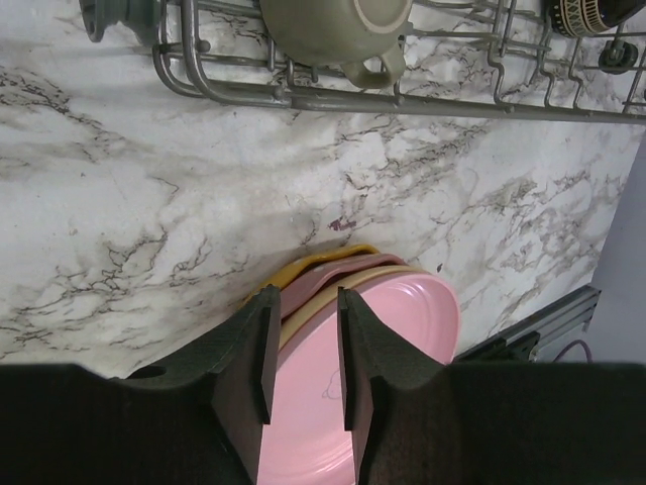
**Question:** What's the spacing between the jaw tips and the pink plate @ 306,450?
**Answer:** The distance from the fingertips to the pink plate @ 306,450 is 19.7 cm.

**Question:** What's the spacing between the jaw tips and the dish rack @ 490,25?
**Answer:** The distance from the fingertips to the dish rack @ 490,25 is 29.1 cm.

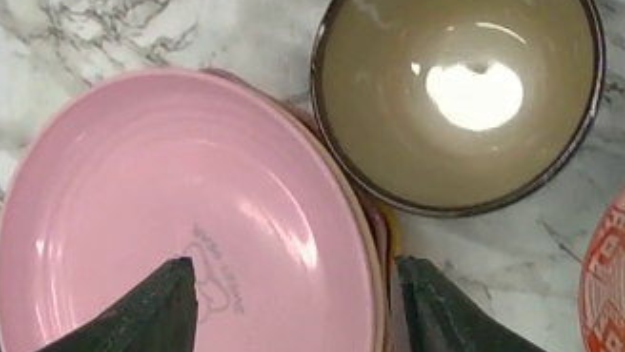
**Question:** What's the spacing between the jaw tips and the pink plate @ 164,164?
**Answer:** The distance from the fingertips to the pink plate @ 164,164 is 20.5 cm.

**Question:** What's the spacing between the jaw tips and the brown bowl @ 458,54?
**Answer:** The distance from the fingertips to the brown bowl @ 458,54 is 20.3 cm.

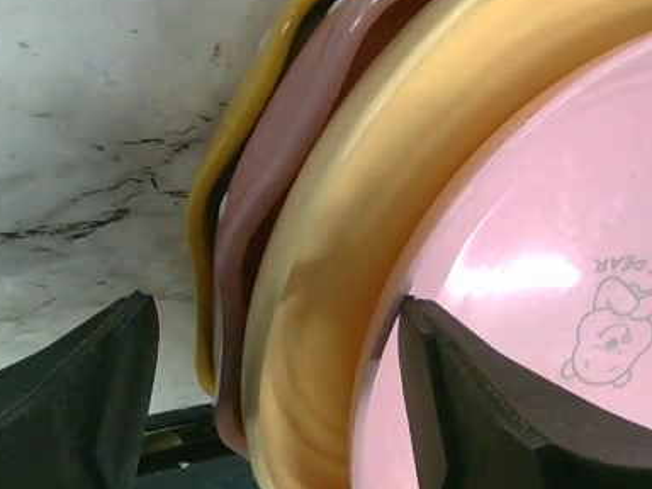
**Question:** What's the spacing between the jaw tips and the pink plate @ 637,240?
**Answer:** The distance from the fingertips to the pink plate @ 637,240 is 11.3 cm.

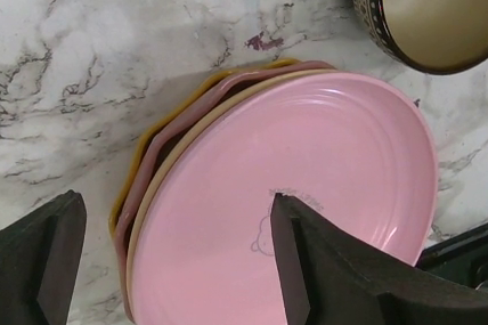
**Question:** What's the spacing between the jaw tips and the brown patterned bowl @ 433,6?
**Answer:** The distance from the fingertips to the brown patterned bowl @ 433,6 is 24.2 cm.

